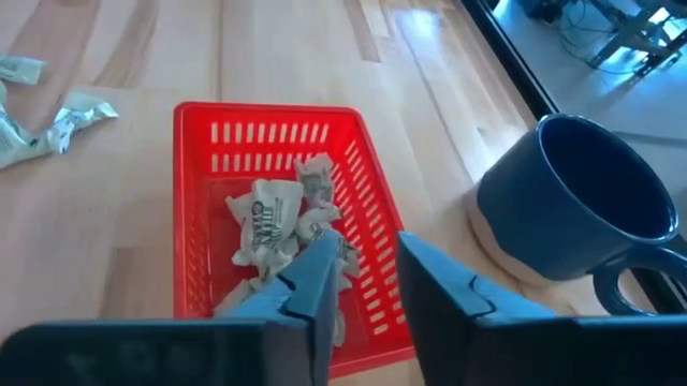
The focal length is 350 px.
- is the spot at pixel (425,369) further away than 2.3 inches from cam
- yes
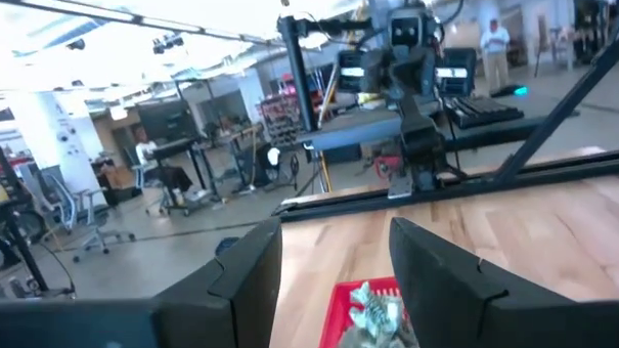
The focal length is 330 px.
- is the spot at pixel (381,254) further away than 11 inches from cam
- yes
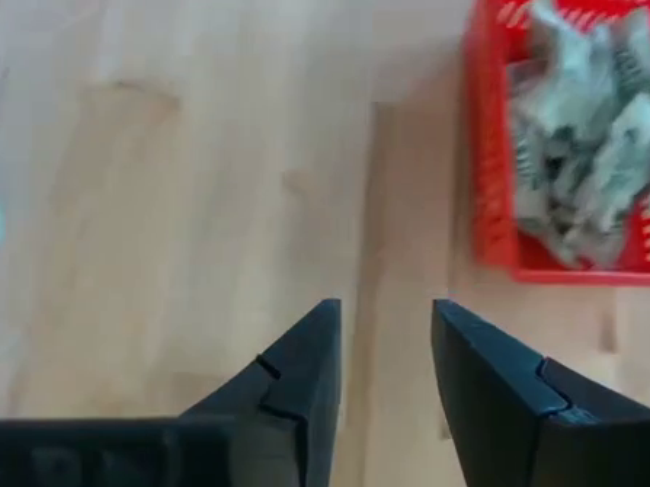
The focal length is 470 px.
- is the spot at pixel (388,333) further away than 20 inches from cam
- no
